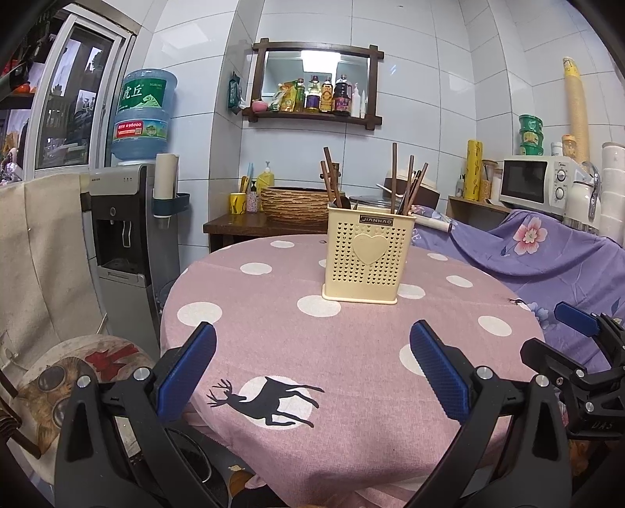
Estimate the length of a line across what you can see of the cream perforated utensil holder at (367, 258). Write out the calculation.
Actual size ~ 12.9 cm
Edges: (327, 252), (405, 257)
Apparent size = sqrt((405 - 327)**2 + (257 - 252)**2) = 78 px
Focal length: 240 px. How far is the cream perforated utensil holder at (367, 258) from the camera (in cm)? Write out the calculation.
Distance from the camera = focal length * actual size / apparent size = 240 * 12.9 / 78 = 39.7 cm
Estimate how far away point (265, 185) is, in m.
1.240
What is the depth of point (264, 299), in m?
0.389
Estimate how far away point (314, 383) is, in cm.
22.5
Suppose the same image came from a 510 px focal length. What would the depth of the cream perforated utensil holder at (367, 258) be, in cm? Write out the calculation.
Distance from the camera = focal length * actual size / apparent size = 510 * 12.9 / 78 = 84.3 cm
